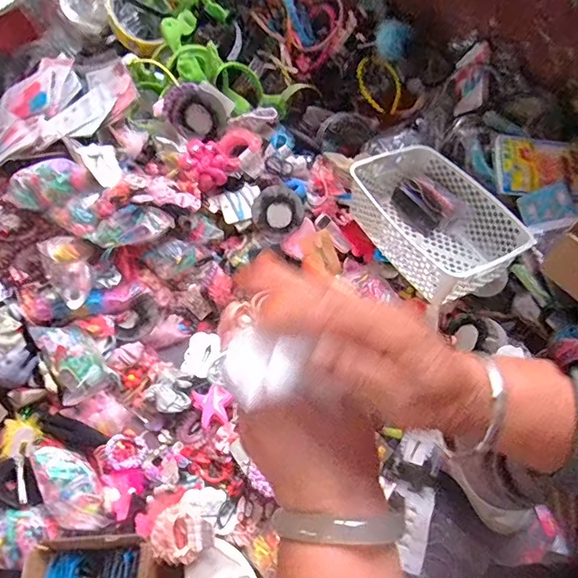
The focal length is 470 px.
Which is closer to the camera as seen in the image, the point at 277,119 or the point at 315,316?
the point at 315,316

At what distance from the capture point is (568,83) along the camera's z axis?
1.013 meters

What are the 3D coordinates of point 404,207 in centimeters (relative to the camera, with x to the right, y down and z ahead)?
(22.6, -15.7, 91.2)

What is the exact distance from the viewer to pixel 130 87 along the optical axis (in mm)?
897

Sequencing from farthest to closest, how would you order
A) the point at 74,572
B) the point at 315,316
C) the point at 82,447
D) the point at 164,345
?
the point at 164,345 > the point at 82,447 > the point at 74,572 > the point at 315,316

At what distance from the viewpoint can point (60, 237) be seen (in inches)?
31.15

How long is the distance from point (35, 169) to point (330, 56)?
2.127 ft

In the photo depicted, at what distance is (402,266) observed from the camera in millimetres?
798

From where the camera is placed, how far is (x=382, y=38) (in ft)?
3.495

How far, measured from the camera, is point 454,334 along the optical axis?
0.791 m

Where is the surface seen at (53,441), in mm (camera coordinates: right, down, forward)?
(-379, 246, 765)

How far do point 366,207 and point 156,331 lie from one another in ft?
1.426

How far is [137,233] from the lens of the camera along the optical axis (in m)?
0.806

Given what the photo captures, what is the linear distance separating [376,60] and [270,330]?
1.030 meters

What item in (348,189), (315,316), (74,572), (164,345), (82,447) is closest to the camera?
(315,316)

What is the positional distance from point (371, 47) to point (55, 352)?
2.942ft

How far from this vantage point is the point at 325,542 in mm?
239

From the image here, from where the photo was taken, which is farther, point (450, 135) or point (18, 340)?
point (450, 135)

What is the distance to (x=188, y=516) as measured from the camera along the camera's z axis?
0.654 m

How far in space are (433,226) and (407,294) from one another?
0.144 metres

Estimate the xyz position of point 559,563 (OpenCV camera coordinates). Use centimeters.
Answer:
(21.7, 22.0, 36.3)

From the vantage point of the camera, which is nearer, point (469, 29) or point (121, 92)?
point (121, 92)

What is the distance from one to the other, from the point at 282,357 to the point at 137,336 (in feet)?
2.191
